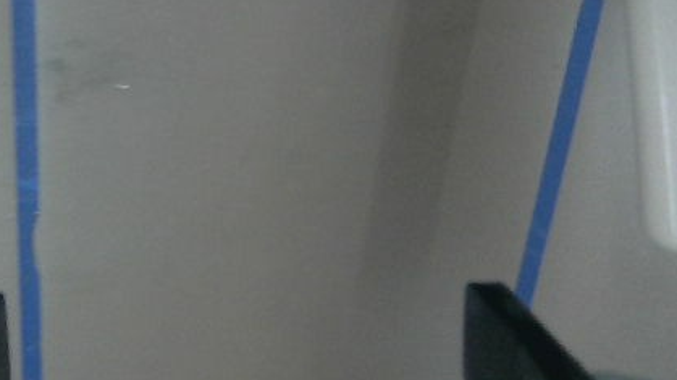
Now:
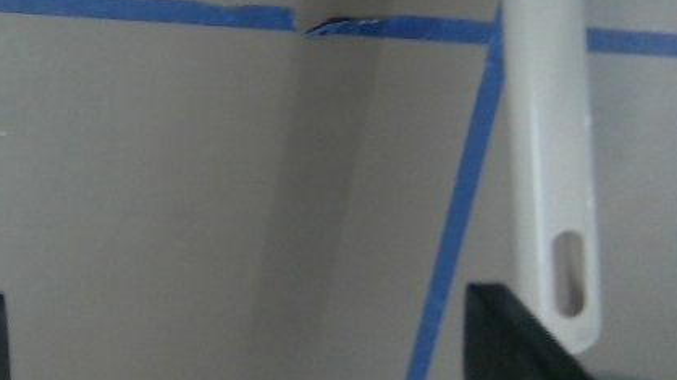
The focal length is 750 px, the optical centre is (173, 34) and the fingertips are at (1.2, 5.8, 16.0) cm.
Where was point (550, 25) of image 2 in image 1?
out of view
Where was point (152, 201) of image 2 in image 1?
[266, 146]
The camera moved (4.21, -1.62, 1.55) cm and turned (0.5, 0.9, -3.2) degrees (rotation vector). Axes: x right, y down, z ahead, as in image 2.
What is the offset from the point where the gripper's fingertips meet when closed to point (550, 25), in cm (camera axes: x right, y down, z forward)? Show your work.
Match in image 1: out of view, so can't triangulate
Depth by eye ≈ 22.6 cm
Right of the camera = (x - centre x) * depth / focal length = (550 - 173) * 22.6 / 750 = 11.4 cm
Down from the camera = (y - centre y) * depth / focal length = (25 - 34) * 22.6 / 750 = -0.3 cm
From the fingertips = (right, down, depth) - fingertips = (11.4, -0.3, 22.6) - (1.2, 5.8, 16.0) = (10.2, -6.1, 6.6) cm
Is that point where the fingertips would close? no
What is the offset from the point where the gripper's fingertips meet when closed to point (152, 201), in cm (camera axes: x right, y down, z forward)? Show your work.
Match in image 1: (266, 146)
Lens distortion: small
With the camera's turn undone = (266, 146) rotated by (-0.5, -0.9, 3.2) degrees = (248, 157)
Shift in x = 248 - 152 = 96 px
Pixels from centre = 248 - 173 = 75 px
Depth = (focal length * move right - pixels from centre * move ahead) / shift = (750 * 4.21 - 75 * 1.55) / 96 = (3157.5 - 116.25) / 96 = 3041.25 / 96 = 31.7 cm
Right of the camera = (x - centre x) * depth / focal length = (152 - 173) * 31.7 / 750 = -0.9 cm
Down from the camera = (y - centre y) * depth / focal length = (201 - 34) * 31.7 / 750 = 7.1 cm
From the fingertips = (right, down, depth) - fingertips = (-0.9, 7.1, 31.7) - (1.2, 5.8, 16.0) = (-2.1, 1.3, 15.7) cm
Is that point where the fingertips would close? no
